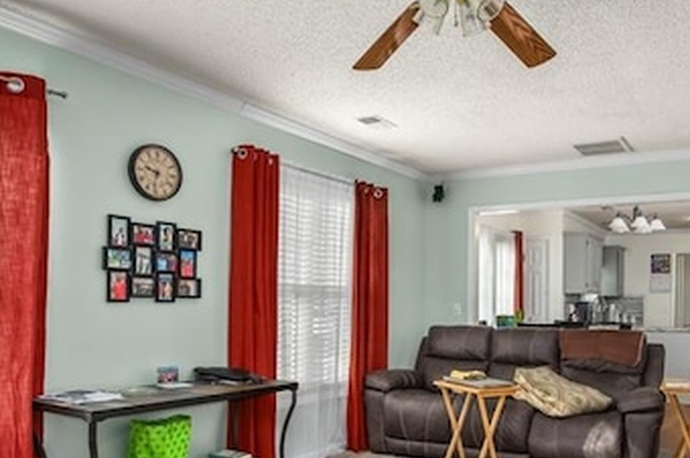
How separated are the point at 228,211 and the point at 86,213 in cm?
95

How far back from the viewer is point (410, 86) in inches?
155

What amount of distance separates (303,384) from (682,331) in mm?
5441

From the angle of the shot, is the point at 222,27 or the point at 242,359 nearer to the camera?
the point at 222,27

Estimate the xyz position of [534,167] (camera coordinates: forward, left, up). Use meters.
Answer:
(5.71, -1.67, 0.54)

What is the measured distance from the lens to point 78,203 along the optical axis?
3.46m

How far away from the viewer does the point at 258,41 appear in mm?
3454

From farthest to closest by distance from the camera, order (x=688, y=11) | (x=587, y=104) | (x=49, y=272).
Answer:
(x=587, y=104) → (x=49, y=272) → (x=688, y=11)

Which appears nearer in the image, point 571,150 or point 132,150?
point 132,150

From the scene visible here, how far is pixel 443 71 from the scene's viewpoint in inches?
144

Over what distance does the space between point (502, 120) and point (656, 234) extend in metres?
6.74

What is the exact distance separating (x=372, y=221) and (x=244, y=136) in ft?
4.48

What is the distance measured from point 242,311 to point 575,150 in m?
2.89

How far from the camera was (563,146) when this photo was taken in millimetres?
5083

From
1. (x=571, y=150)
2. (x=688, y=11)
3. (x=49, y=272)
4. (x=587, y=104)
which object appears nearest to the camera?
(x=688, y=11)

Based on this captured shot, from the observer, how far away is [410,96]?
4.10 metres

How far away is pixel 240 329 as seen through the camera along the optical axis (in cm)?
417

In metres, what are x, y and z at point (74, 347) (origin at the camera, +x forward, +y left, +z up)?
(3.38, 1.27, -0.59)

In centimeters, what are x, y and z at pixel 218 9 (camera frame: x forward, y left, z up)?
(313, 52, 94)

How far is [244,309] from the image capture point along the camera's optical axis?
13.8 ft

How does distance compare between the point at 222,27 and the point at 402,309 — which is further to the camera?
the point at 402,309

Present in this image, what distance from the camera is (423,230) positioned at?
627 cm

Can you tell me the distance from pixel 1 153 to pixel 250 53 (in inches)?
48.5
